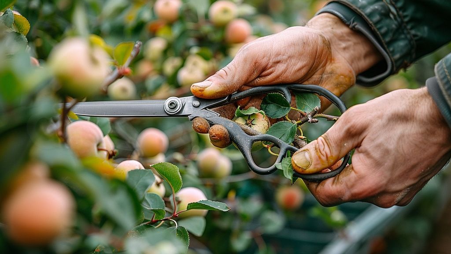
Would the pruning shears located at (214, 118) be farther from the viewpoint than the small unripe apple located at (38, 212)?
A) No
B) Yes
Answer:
B) Yes
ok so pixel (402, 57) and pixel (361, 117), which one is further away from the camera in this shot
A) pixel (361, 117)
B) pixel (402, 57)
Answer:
B) pixel (402, 57)
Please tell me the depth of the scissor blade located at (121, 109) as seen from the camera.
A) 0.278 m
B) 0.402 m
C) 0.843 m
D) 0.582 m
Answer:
D) 0.582 m
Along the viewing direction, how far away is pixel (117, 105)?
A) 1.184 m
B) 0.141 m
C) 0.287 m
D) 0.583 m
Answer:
D) 0.583 m
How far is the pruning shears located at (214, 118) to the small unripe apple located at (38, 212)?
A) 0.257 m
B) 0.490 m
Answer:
A) 0.257 m
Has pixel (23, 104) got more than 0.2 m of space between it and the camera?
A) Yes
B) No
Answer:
A) Yes
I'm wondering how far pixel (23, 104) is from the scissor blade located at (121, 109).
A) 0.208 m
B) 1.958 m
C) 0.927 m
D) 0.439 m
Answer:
A) 0.208 m
